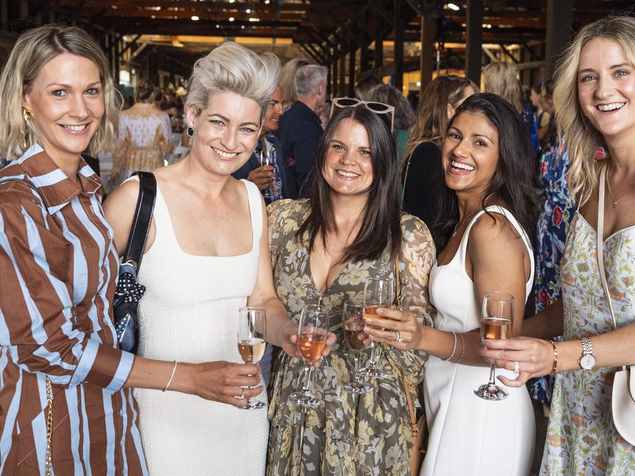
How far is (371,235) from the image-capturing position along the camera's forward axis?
7.36 feet

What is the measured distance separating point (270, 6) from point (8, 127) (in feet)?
60.6

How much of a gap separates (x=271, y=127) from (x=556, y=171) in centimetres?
176

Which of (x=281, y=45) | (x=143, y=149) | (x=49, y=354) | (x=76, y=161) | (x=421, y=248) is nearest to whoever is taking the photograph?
(x=49, y=354)

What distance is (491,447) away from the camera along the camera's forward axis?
80.4 inches

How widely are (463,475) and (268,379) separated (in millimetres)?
779

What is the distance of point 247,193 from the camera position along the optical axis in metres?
2.20

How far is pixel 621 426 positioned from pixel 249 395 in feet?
3.04

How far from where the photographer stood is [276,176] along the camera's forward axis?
410cm

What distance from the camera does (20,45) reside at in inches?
68.0

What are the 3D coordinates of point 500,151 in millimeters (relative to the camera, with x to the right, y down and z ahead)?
(593, -282, 2254)

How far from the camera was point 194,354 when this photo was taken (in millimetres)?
1970

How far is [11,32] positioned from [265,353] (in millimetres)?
16747

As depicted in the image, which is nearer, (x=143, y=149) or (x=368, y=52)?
(x=143, y=149)

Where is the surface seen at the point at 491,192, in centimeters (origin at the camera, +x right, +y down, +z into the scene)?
(56, -15, 225)

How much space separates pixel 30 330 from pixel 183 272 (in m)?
0.50

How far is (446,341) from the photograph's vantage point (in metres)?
1.99

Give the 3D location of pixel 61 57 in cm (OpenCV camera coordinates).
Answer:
(-63, -44, 173)

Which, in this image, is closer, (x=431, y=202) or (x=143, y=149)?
(x=431, y=202)

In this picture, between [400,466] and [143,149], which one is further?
[143,149]

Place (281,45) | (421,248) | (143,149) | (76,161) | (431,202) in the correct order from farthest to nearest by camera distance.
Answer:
(281,45)
(143,149)
(431,202)
(421,248)
(76,161)

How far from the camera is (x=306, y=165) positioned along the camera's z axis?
4.34 m

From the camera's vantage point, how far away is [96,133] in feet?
6.43
